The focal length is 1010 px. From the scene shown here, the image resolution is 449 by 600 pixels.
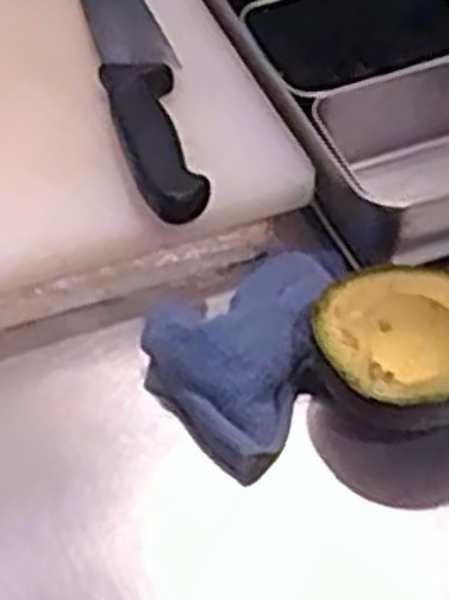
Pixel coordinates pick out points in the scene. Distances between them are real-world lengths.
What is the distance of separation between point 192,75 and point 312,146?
92 millimetres

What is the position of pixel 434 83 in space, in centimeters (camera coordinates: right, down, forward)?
(12.9, -13.2, 61.7)

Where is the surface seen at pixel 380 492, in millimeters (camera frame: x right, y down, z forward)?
(75, 92, 478)

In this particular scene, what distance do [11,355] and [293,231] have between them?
172 mm

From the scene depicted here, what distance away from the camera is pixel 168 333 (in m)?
0.514

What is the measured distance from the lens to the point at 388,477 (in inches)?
18.95

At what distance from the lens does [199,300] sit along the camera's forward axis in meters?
0.574

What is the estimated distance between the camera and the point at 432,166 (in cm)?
63.6

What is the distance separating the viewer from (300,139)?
0.583m

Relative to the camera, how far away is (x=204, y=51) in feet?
2.090

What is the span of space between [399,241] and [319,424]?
0.111 meters

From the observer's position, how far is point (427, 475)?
0.478 meters

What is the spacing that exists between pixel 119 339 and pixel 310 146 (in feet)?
0.497

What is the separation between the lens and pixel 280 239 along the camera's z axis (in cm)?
58.7

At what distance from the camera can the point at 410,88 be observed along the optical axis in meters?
0.626

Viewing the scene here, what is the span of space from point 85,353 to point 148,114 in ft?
0.449

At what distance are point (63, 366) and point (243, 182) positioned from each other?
137mm

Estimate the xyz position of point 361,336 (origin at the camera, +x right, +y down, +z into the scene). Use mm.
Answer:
(66, 18, 485)
